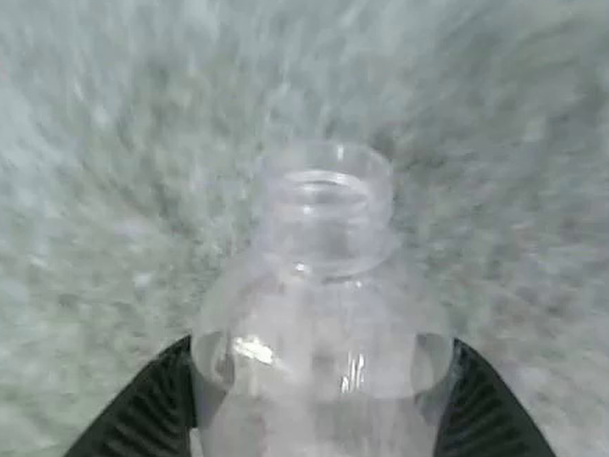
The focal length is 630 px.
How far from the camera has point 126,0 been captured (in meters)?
0.135

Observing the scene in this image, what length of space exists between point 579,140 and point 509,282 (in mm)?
38

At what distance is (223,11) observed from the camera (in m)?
0.134

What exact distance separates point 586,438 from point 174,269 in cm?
12.3

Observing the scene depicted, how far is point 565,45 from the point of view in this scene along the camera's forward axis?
130 millimetres

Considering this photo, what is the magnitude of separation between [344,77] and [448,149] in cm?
2.8

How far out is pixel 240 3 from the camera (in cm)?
13.3

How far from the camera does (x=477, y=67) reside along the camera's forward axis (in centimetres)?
13.4

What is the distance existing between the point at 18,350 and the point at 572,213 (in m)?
0.145

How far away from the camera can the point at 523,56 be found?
0.433ft

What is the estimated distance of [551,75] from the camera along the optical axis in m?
0.133

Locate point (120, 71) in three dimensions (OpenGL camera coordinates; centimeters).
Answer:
(-3.9, 3.4, -14.0)

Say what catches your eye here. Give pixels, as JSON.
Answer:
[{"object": "open bottle", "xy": [317, 276]}]

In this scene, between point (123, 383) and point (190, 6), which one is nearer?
point (190, 6)

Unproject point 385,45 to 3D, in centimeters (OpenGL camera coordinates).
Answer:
(1.7, 3.9, -13.3)

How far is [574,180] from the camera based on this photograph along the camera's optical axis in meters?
0.142

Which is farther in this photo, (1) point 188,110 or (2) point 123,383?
(2) point 123,383
